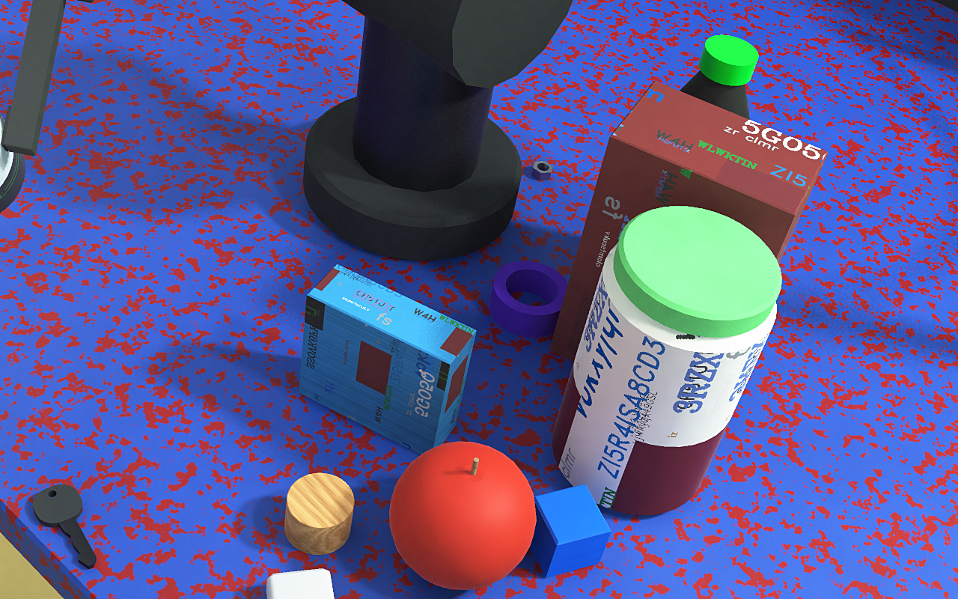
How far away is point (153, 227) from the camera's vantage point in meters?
0.756

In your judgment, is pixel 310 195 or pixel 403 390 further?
pixel 310 195

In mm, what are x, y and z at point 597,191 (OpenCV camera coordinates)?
(62, -57, 647)

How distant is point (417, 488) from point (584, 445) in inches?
4.03

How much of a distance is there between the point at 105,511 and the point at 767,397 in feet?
1.247

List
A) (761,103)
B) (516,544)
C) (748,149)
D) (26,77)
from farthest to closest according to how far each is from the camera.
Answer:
(761,103), (748,149), (516,544), (26,77)

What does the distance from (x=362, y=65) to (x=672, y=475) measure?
12.05 inches

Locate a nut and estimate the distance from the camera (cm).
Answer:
(542, 170), 85.7 cm

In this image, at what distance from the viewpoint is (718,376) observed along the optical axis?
1.890 ft

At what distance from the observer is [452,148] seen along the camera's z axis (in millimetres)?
749

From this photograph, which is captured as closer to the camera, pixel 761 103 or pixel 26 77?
pixel 26 77

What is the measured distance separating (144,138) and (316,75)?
0.144 m

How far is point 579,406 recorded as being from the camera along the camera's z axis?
62.7cm

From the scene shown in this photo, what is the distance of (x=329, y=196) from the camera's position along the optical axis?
75.8 centimetres

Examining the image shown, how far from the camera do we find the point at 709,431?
2.001 feet

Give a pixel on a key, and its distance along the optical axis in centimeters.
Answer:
[64,517], 59.5 centimeters

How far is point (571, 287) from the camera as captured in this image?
69.5 centimetres

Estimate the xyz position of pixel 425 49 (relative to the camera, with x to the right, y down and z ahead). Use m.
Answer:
(-0.029, -0.137, 0.676)

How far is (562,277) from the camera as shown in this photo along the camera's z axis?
75.3 centimetres
